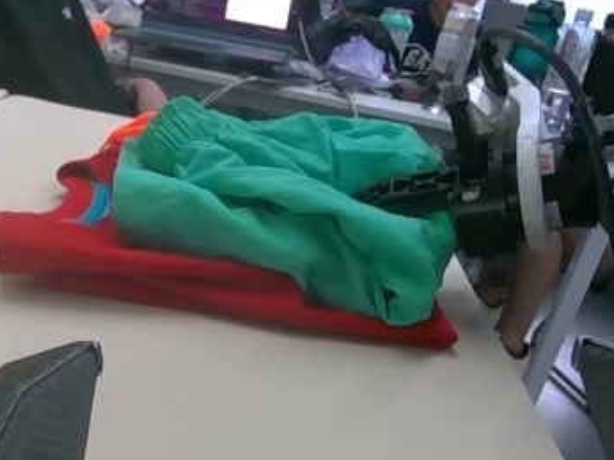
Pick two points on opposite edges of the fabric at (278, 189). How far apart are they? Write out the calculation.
Actual size ≈ 18.9 cm
Edges: (129, 145), (454, 241)
Size in pixels = √((454 − 129)² + (241 − 145)²) = 339 px
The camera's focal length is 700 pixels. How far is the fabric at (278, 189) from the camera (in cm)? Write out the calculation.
Depth = focal length × actual size / size in pixels = 700 × 18.9 / 339 = 39.0 cm
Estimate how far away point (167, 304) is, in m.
0.338
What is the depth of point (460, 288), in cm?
44.6
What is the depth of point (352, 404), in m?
0.292
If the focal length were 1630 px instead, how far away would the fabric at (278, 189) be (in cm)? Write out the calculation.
Depth = focal length × actual size / size in pixels = 1630 × 18.9 / 339 = 90.9 cm
